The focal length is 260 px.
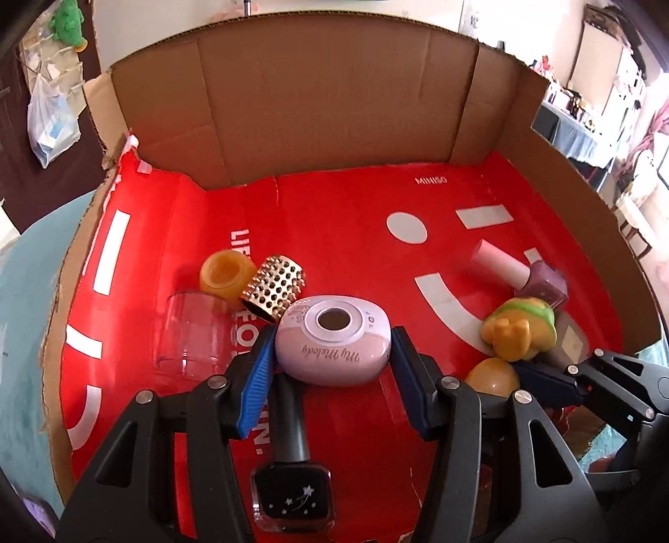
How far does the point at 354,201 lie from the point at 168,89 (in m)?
0.166

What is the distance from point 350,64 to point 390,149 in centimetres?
8.9

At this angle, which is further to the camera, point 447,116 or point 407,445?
point 447,116

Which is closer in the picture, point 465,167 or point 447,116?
point 447,116

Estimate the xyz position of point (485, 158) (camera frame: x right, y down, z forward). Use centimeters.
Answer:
(17.2, -12.3, 23.6)

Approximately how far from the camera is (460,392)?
6.7 centimetres

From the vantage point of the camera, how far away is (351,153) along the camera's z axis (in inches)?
8.16

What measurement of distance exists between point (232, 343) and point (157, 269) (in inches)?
2.53

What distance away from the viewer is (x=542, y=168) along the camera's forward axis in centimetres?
17.4

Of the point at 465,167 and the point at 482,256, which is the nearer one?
the point at 482,256

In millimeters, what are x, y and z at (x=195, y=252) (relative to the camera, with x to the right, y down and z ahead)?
(-92, -10, 156)

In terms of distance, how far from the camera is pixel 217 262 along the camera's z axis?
13.7cm

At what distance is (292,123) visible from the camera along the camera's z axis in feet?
0.565

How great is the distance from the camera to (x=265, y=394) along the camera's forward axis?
0.090 metres

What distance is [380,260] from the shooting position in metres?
0.163

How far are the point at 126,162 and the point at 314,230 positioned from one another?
0.149 metres

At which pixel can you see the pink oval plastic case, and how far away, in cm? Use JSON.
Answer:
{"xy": [333, 345], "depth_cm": 9.9}

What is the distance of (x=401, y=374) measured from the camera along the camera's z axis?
0.093 meters
